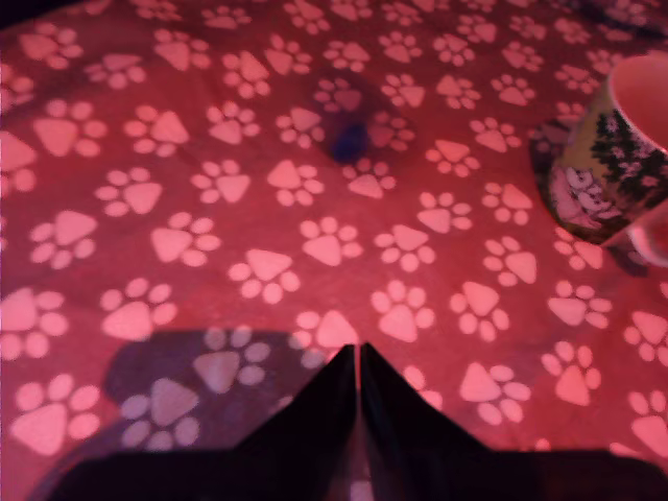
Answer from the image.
The spot at (637, 436) and the spot at (548, 195) differ in depth, and the closer of them is the spot at (637, 436).
The distance from the camera to the spot at (439, 148) exceeds that to the spot at (143, 276) by 7.6 centimeters.
Measured from the camera, the spot at (91, 195) is 24.6 centimeters away.
Measured from the camera, the spot at (288, 124) is 29.4 centimeters away.
As the crow flies, the spot at (649, 316) to the spot at (548, 195) is 8.8 centimeters.
Going straight from the spot at (288, 124) to the spot at (143, 276) covers 12.9 centimeters.
Along the camera's viewing axis, the spot at (649, 316) is 26.4 centimeters out.
A string stretched from the spot at (439, 148) to the spot at (637, 436) would measure 19.2 centimeters.
